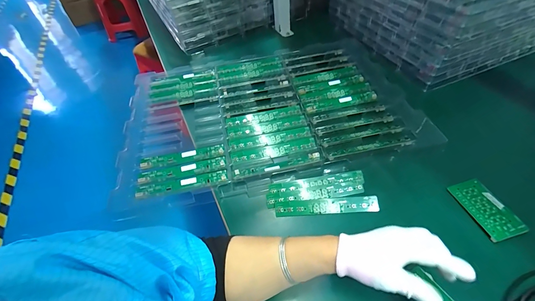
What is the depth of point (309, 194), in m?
0.489
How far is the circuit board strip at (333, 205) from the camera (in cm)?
47.9
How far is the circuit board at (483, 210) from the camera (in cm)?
45.1
